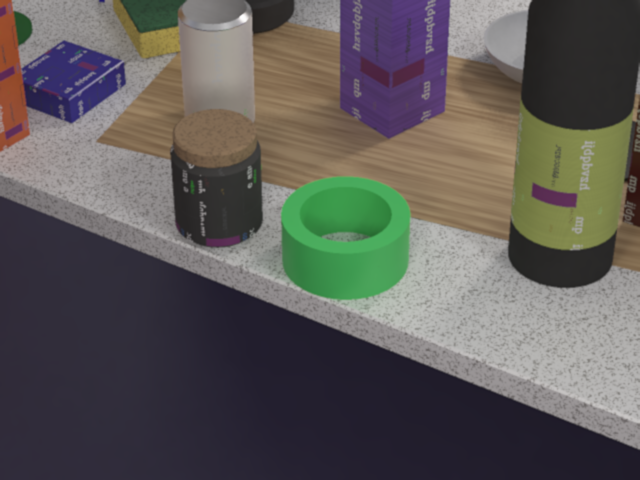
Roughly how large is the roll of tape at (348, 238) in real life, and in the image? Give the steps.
Actual span ~ 10.3 cm
Opposite edges: (282, 238), (409, 238)
Apparent span = 409 - 282 = 127 px
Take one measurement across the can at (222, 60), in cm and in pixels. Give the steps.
Actual span ~ 6.4 cm
Opposite edges: (181, 62), (252, 60)
Apparent span = sqrt((252 - 181)**2 + (62 - 60)**2) = 71 px
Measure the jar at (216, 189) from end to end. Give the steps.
Actual span ~ 11.6 cm
Opposite edges: (213, 109), (219, 247)
Apparent span = sqrt((219 - 213)**2 + (247 - 109)**2) = 138 px
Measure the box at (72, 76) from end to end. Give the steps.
Actual span ~ 9.1 cm
Opposite edges: (30, 107), (104, 54)
Apparent span = sqrt((104 - 30)**2 + (107 - 54)**2) = 91 px
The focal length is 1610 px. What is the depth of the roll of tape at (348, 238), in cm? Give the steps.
Depth = focal length * actual span / apparent span = 1610 * 10.3 / 127 = 130.6 cm
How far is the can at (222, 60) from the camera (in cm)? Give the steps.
Depth = focal length * actual span / apparent span = 1610 * 6.4 / 71 = 145.1 cm
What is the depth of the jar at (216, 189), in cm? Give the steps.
Depth = focal length * actual span / apparent span = 1610 * 11.6 / 138 = 135.3 cm
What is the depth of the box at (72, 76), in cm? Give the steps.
Depth = focal length * actual span / apparent span = 1610 * 9.1 / 91 = 161.0 cm
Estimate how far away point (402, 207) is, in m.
1.333
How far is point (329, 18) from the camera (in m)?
1.678
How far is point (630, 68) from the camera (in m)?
1.211
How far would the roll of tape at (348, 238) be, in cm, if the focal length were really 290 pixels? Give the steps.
Depth = focal length * actual span / apparent span = 290 * 10.3 / 127 = 23.5 cm
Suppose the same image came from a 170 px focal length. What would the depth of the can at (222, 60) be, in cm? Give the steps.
Depth = focal length * actual span / apparent span = 170 * 6.4 / 71 = 15.3 cm
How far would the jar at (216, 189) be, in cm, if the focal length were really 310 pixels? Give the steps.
Depth = focal length * actual span / apparent span = 310 * 11.6 / 138 = 26.1 cm
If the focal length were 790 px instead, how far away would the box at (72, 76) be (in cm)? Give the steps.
Depth = focal length * actual span / apparent span = 790 * 9.1 / 91 = 79.0 cm
